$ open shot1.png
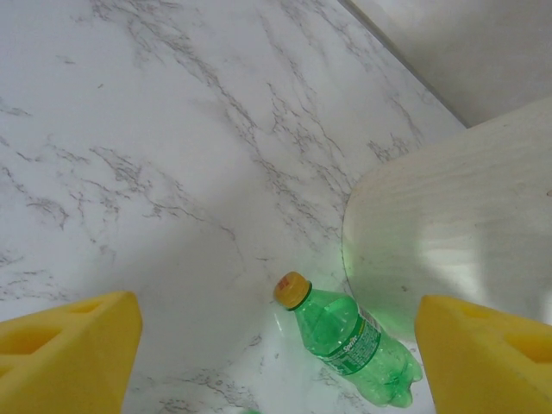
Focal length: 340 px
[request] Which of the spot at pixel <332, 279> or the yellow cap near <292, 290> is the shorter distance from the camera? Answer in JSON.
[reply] {"value": "yellow cap near <292, 290>"}
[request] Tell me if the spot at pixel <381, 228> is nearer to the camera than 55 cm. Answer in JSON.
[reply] {"value": true}
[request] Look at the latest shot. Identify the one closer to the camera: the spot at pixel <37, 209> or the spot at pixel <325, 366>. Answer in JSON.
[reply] {"value": "spot at pixel <37, 209>"}
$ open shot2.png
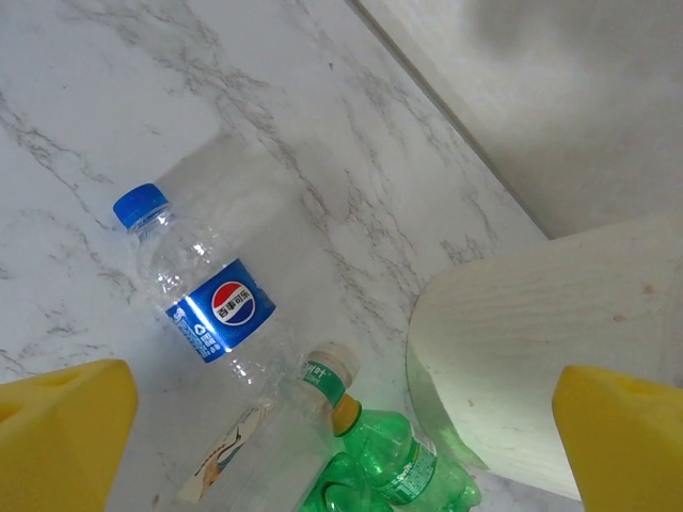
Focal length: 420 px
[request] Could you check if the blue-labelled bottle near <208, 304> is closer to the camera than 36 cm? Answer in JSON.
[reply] {"value": true}
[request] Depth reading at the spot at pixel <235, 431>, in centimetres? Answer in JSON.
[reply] {"value_cm": 27.2}
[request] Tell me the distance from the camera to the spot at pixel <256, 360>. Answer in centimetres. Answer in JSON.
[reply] {"value_cm": 31.6}
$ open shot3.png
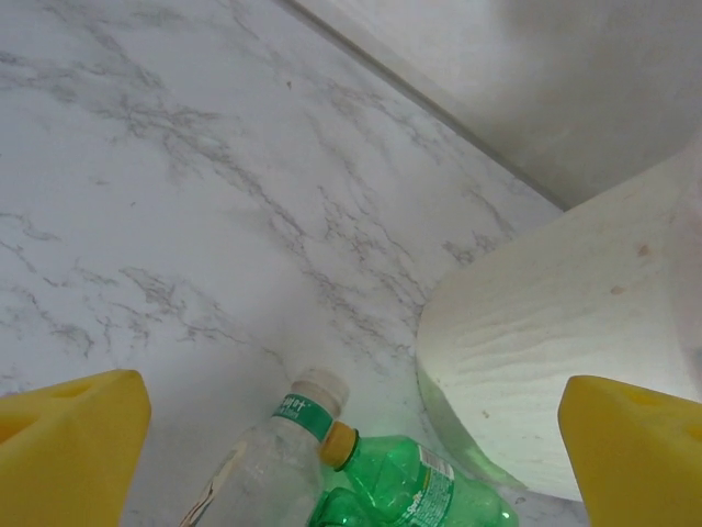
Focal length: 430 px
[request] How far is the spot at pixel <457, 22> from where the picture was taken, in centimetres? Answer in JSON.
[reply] {"value_cm": 46.2}
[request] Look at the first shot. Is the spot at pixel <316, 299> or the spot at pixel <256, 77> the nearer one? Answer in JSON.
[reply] {"value": "spot at pixel <316, 299>"}
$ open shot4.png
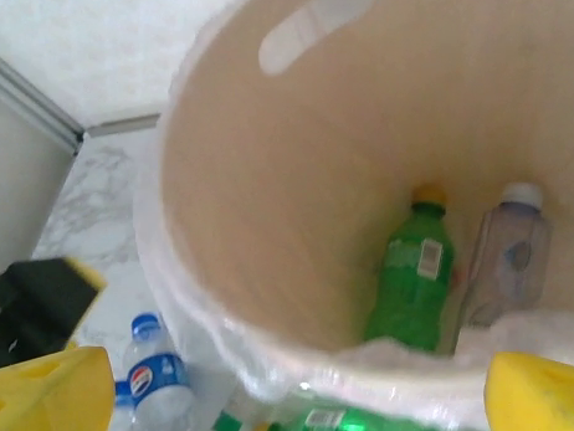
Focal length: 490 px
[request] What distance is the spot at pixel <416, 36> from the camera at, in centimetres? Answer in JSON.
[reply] {"value_cm": 33.1}
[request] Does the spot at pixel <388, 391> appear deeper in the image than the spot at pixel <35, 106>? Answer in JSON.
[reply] {"value": false}
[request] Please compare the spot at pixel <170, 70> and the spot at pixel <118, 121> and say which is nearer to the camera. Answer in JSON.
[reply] {"value": "spot at pixel <170, 70>"}
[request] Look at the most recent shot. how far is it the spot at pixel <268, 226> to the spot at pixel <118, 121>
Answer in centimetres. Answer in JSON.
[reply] {"value_cm": 61.1}
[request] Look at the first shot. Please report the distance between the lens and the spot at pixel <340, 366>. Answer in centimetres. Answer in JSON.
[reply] {"value_cm": 28.8}
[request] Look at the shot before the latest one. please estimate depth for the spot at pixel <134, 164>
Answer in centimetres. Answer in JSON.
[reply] {"value_cm": 32.1}
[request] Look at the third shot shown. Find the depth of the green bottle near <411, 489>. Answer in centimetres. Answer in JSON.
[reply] {"value_cm": 29.2}
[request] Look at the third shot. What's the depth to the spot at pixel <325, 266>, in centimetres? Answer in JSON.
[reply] {"value_cm": 37.9}
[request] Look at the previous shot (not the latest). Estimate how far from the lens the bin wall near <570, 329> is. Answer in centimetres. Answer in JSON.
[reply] {"value_cm": 25.8}
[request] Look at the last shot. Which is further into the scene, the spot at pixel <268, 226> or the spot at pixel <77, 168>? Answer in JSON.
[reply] {"value": "spot at pixel <77, 168>"}
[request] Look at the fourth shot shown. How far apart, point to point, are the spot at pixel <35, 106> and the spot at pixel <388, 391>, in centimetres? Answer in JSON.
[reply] {"value_cm": 84.5}
